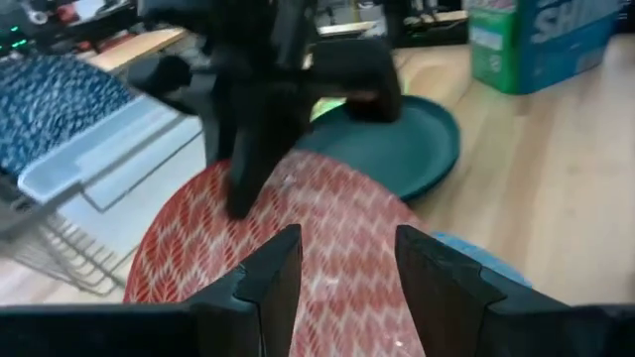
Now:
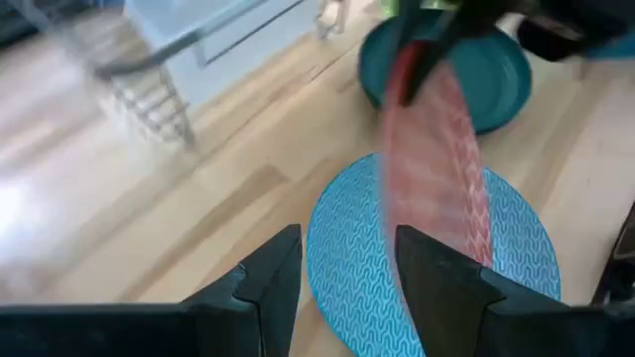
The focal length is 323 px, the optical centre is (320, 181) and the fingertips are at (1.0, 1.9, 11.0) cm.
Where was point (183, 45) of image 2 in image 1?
[66, 196]
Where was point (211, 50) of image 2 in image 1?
[105, 197]
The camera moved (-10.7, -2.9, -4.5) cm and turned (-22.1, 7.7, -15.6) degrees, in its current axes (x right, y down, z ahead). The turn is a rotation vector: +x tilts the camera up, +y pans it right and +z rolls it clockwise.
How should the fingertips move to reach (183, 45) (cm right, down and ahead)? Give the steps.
Match in image 1: (66, 196)
Lens distortion: small
With the camera's turn undone = (66, 196) rotated by (22.1, -7.7, 15.6) degrees = (-23, -36)
Disparity in x = -23 − 183 = -206 px
Pixels from centre = -23 − 320 = -343 px
Depth = (focal length × move right − pixels from centre × move ahead) / disparity = (323 × (-10.7) − (-343) × (-4.5)) / (-206) = (-3456.1 − 1543.5) / (-206) = -4999.6 / (-206) = 24.3 cm
Right of the camera ≈ -10.5 cm
Down from the camera ≈ -10.4 cm
From the fingertips = (right, down, depth) − fingertips = (-10.5, -10.4, 24.3) − (1.0, 1.9, 11.0) = (-11.5, -12.3, 13.3) cm
Between the fingers? no
